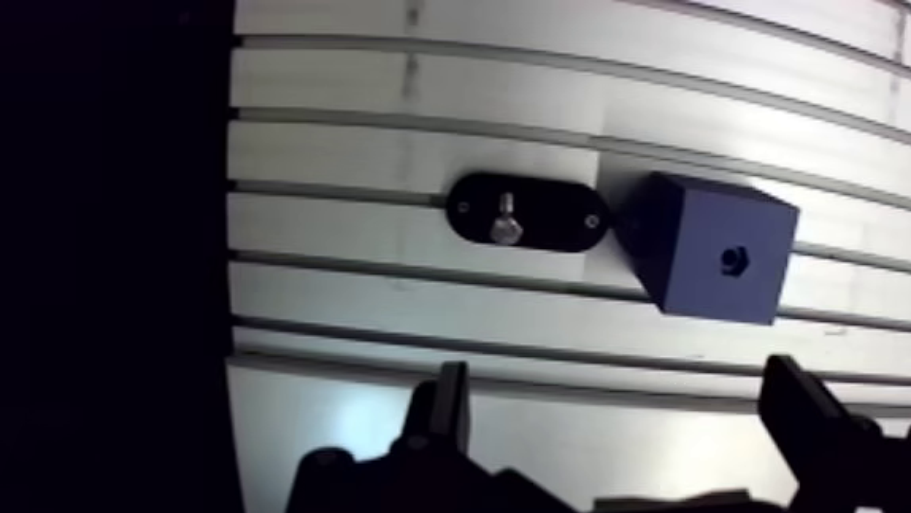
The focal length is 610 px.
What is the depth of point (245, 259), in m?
0.40
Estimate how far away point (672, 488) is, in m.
0.47
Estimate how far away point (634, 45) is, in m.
0.36
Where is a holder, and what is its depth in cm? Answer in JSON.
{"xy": [559, 216], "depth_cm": 38.4}
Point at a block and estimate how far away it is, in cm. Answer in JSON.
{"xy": [700, 278], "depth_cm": 33.9}
